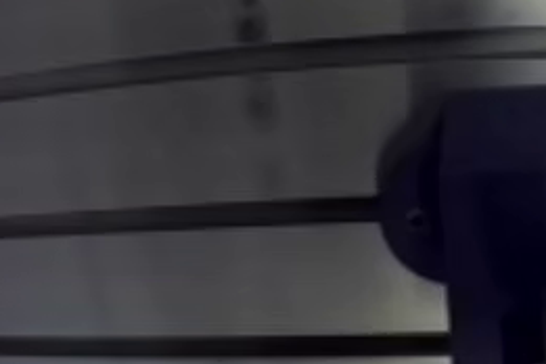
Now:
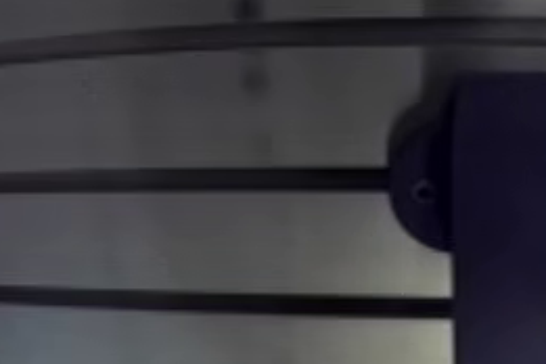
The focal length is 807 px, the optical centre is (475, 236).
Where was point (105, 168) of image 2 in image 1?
[102, 208]
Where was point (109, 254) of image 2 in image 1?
[111, 299]
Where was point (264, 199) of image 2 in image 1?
[270, 235]
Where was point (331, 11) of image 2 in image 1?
[332, 31]
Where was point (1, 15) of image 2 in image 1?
out of view
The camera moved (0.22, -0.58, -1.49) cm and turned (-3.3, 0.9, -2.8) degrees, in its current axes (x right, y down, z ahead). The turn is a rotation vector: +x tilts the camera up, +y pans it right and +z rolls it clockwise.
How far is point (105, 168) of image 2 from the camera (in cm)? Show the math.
Match in image 1: (102, 208)
Lens distortion: too large to triangulate
Depth ≈ 26.2 cm
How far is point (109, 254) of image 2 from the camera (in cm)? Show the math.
Match in image 1: (111, 299)
Lens distortion: too large to triangulate
Depth ≈ 27.9 cm
